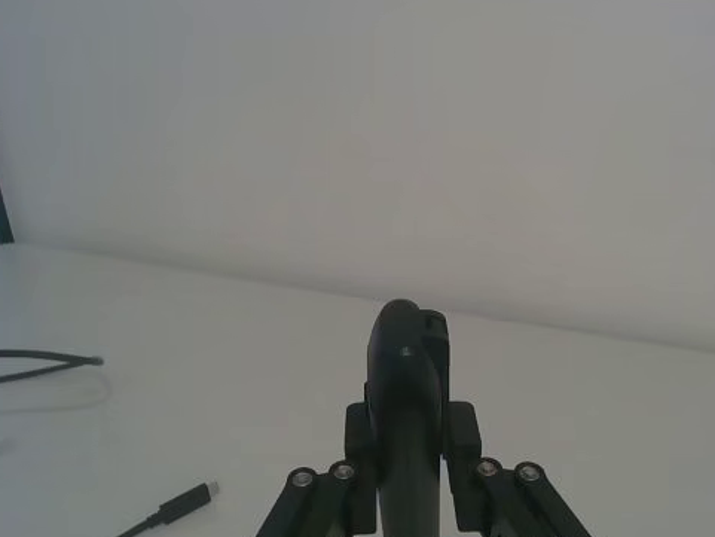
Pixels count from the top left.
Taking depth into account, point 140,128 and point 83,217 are 15.4 centimetres apart.
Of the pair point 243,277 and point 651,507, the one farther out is point 243,277.
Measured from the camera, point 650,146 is 45.2 centimetres away.
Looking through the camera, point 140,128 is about 63.2 centimetres away.
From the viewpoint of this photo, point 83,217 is 71.3 centimetres away.
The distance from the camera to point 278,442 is 38.9 centimetres.
